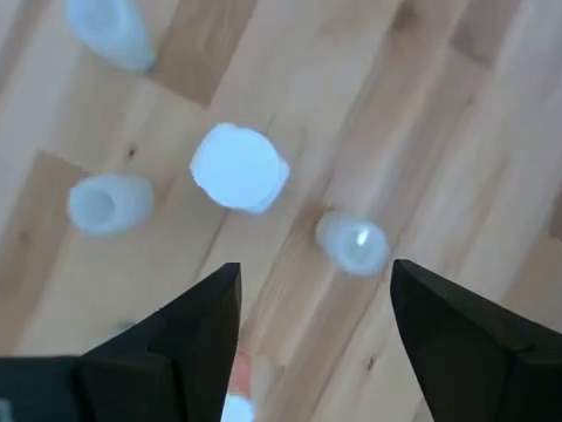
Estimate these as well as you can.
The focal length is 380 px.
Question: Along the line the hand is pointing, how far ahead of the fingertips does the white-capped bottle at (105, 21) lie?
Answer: 119 millimetres

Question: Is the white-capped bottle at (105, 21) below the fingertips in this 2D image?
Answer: No

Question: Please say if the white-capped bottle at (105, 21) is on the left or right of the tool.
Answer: Left

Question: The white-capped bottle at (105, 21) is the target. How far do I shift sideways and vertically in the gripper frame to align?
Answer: Left by 100 millimetres; up by 80 millimetres

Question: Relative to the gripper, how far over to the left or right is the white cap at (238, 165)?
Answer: Left by 31 millimetres

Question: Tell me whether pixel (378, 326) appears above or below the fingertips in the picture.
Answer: Below

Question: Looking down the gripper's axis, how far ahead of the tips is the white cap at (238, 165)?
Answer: 84 millimetres

